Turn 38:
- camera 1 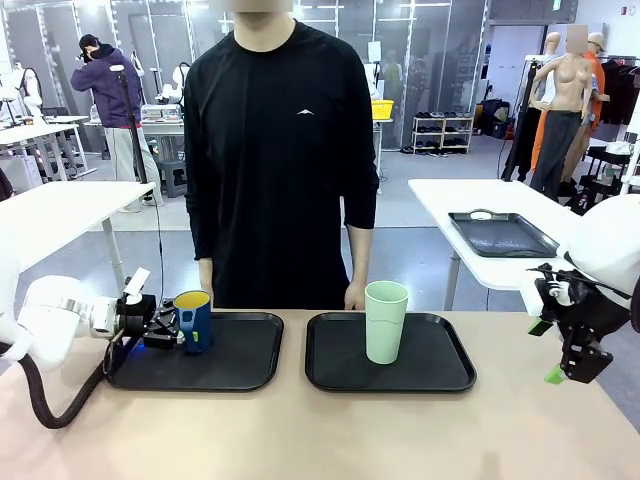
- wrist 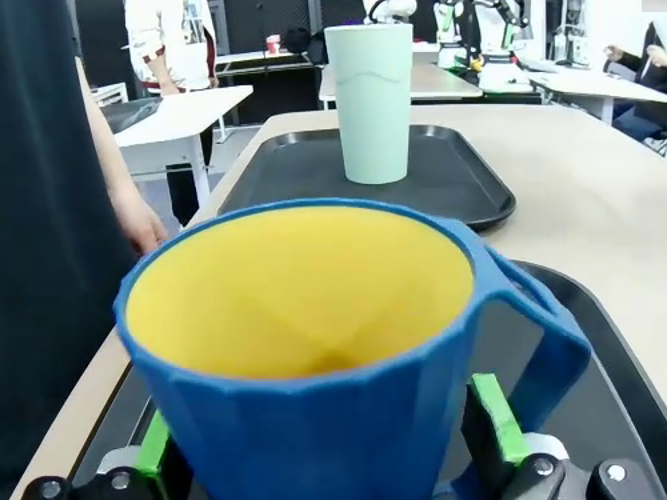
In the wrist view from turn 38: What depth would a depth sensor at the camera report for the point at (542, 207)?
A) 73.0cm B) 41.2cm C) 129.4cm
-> B) 41.2cm
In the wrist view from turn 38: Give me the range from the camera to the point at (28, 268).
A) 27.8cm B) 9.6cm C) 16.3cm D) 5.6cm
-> A) 27.8cm
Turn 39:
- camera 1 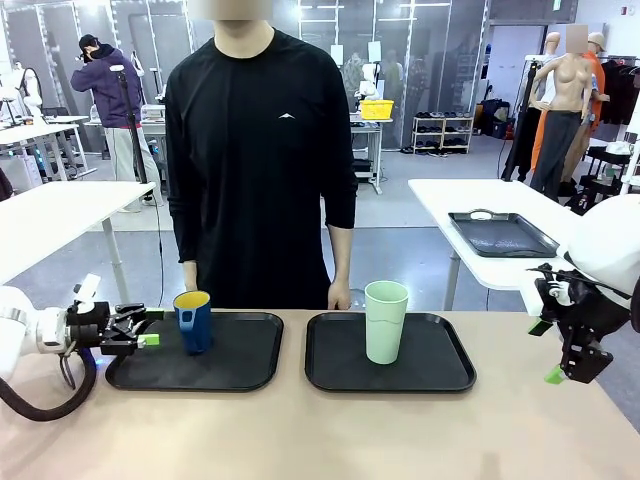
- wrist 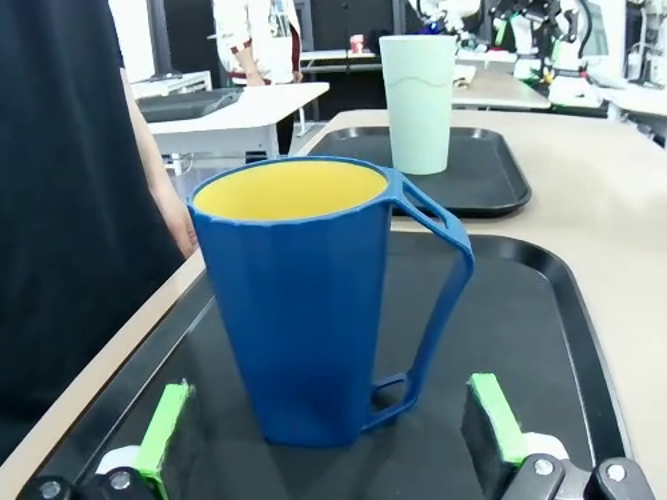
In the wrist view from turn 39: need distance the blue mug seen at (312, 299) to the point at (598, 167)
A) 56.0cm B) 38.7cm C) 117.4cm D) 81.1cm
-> A) 56.0cm
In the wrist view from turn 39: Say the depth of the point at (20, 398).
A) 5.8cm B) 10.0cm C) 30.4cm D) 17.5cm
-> C) 30.4cm
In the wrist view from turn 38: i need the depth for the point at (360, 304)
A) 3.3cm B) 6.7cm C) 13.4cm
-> C) 13.4cm
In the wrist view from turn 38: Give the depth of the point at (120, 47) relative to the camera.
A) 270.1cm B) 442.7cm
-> B) 442.7cm
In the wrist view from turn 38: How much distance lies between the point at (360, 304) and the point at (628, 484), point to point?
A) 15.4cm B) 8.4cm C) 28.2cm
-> B) 8.4cm
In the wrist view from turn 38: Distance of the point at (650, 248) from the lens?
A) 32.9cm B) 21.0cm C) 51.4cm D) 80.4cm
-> A) 32.9cm
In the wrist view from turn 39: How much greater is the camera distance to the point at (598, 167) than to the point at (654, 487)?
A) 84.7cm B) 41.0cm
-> B) 41.0cm
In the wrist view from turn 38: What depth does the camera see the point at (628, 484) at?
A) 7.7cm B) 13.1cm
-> A) 7.7cm
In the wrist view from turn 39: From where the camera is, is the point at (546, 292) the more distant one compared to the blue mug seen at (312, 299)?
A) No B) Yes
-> B) Yes
